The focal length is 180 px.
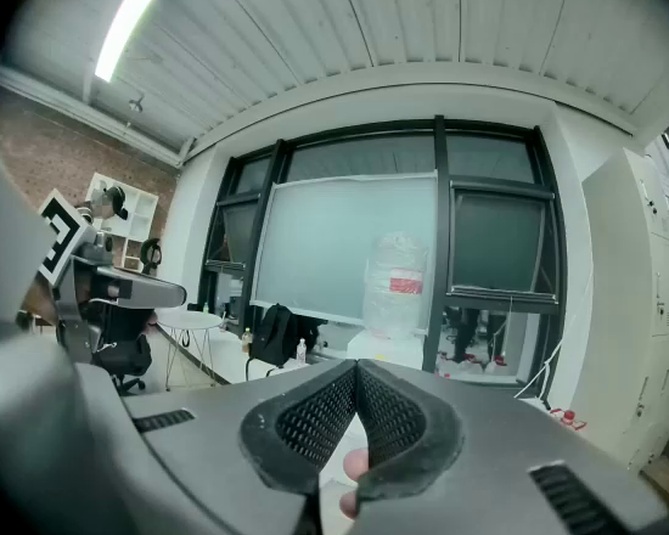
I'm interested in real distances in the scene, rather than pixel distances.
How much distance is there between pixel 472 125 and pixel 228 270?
9.301ft

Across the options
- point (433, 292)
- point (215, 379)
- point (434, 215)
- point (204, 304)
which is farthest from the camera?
point (204, 304)

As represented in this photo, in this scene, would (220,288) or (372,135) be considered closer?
(372,135)

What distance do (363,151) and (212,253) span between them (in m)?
2.18

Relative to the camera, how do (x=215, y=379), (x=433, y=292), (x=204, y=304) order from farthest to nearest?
(x=204, y=304), (x=215, y=379), (x=433, y=292)

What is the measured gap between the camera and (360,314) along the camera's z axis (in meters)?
1.37

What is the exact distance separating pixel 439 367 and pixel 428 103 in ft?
6.92

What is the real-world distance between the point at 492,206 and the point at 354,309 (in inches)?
52.18

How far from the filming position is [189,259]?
2031 mm

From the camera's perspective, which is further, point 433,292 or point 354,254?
point 354,254

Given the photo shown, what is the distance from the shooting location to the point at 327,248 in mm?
1539

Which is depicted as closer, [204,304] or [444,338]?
[444,338]

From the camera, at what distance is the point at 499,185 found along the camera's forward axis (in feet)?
3.06

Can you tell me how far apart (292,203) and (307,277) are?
0.77 meters

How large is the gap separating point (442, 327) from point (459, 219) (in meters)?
0.79

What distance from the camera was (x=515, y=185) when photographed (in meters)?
0.88

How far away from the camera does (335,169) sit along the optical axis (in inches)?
66.61

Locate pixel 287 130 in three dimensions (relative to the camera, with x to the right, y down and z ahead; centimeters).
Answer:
(-55.5, -152.0, 177.7)

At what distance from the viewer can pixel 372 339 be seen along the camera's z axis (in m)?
0.73

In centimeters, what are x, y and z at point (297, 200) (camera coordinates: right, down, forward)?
(-37.2, -66.3, 175.6)

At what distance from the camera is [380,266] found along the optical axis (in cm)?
73.4

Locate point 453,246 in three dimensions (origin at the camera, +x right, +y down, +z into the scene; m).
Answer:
(0.791, -0.146, 1.079)

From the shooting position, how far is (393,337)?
0.68 meters
